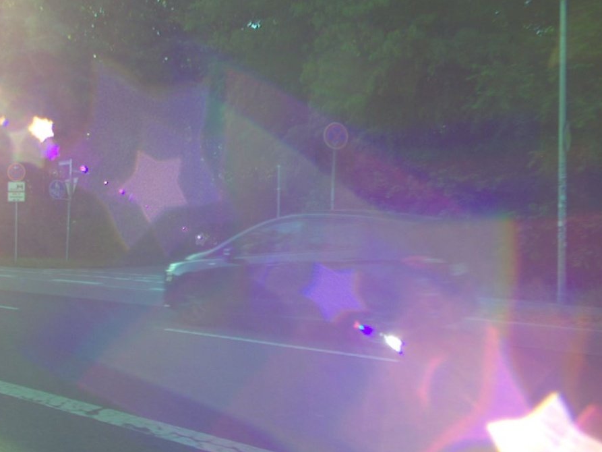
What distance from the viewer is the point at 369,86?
17.6 m

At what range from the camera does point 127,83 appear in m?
22.4

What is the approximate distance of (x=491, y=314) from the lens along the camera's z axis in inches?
282

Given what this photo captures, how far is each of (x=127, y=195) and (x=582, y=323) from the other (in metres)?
22.2

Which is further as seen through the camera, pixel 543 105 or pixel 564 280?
pixel 543 105

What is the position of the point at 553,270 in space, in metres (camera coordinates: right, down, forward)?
(2.24, 0.38, 6.79)

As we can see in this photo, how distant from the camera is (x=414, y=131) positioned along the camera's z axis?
18.4m

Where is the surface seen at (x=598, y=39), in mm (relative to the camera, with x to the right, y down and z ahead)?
(5972, -3774, 15462)

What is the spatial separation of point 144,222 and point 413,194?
12.7 m

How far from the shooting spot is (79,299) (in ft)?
37.7

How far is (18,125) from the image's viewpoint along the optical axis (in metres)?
22.7

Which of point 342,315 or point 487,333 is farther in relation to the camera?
point 342,315

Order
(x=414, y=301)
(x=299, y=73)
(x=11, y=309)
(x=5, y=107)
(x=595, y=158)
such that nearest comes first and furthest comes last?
(x=414, y=301), (x=11, y=309), (x=595, y=158), (x=299, y=73), (x=5, y=107)

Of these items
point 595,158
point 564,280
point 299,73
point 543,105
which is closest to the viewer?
point 564,280

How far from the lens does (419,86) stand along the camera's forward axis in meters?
20.7

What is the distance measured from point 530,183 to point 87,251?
1532 centimetres

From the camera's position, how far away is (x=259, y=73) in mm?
20339

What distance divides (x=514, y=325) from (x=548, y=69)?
1050cm

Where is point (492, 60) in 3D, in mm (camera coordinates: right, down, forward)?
(4311, -3767, 16877)

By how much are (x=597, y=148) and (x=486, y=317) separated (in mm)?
8105

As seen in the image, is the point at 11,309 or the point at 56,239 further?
the point at 56,239

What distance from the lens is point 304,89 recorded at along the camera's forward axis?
20.2 metres

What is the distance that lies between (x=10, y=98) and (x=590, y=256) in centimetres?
2027
